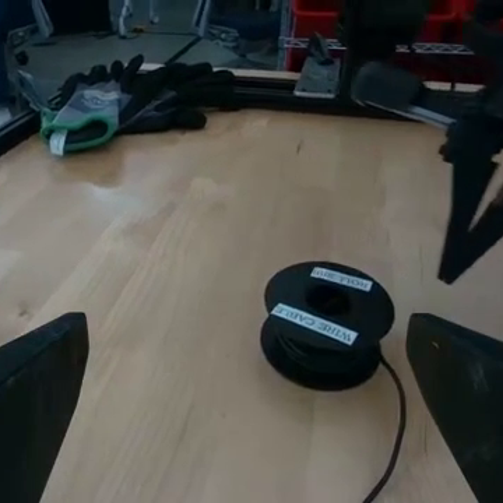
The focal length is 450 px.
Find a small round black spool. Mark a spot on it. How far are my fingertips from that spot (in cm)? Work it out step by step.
Where the fingertips would meet: at (250, 334), depth ≈ 11.0 cm
Small round black spool: at (327, 365), depth ≈ 23.0 cm
Forward = object depth − fingertip depth = 23.0 − 11.0 = 12.0 cm
Right of the fingertips ≈ 5.1 cm
Down from the fingertips ≈ 3.7 cm
Distance = √(forward² + right² + down²) = √(12.0² + 5.1² + 3.7²) = 13.6 cm
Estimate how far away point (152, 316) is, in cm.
28.0
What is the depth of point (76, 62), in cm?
345.8
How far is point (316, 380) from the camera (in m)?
0.237
